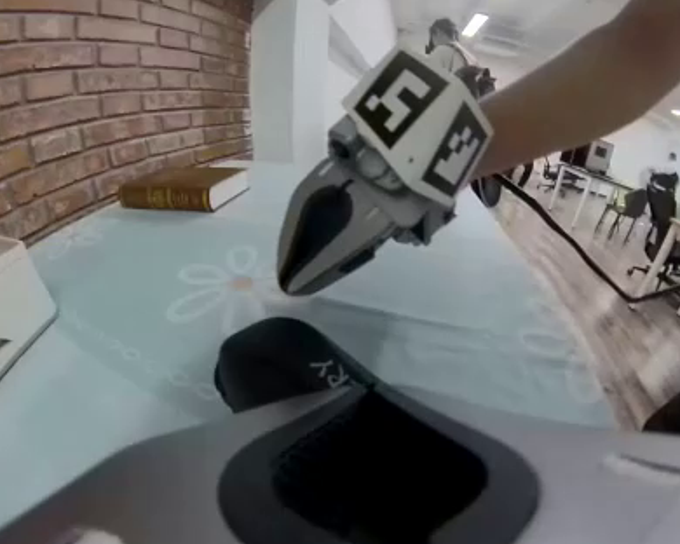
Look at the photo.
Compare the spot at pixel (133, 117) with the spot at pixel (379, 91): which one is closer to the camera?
the spot at pixel (379, 91)
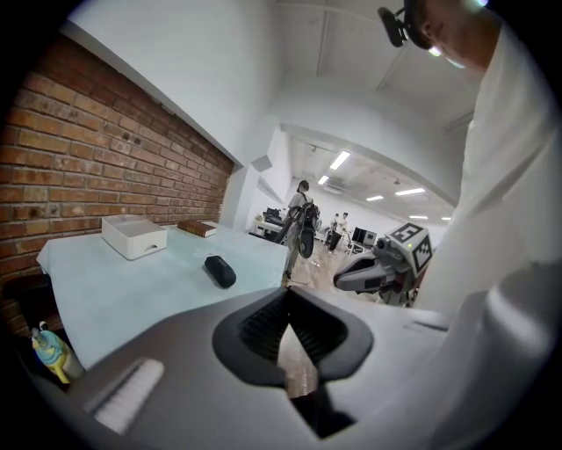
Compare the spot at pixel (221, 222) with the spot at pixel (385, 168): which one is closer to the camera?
the spot at pixel (221, 222)
